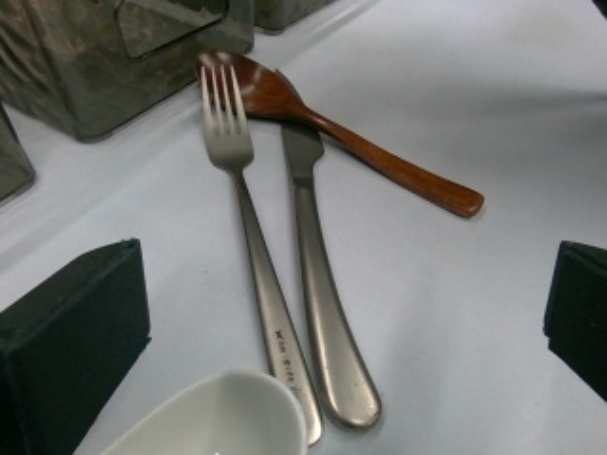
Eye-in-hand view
Q1. What's the z-distance of the knife @ <315, 285> from the camera in cm? Return JSON.
A1. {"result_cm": 16.3}

Q2. So how far away from us is the point at <69, 275> in this picture in cm? Return JSON.
A2. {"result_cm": 7.3}

Q3. dist the fork @ <253, 247> to the wooden spoon @ <353, 143> in cm? Return JSON.
A3. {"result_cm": 8.7}

Q4. Next: depth of the fork @ <253, 247> minus depth of the white bowl @ <220, 418>. Use cm. Return JSON.
A4. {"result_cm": 5.4}

Q5. Determine whether the point at <541, 382> is positioned at a distance of less than 6 cm from the camera. Return JSON.
A5. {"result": false}

Q6. What's the 3D distance the white bowl @ <220, 418> to the knife @ <315, 285> in cm? Return JSON.
A6. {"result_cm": 6.1}

Q7. Find which of the point at <444, 380> and the point at <16, 78> lies farther from the camera. Return JSON.
A7. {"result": "point at <16, 78>"}

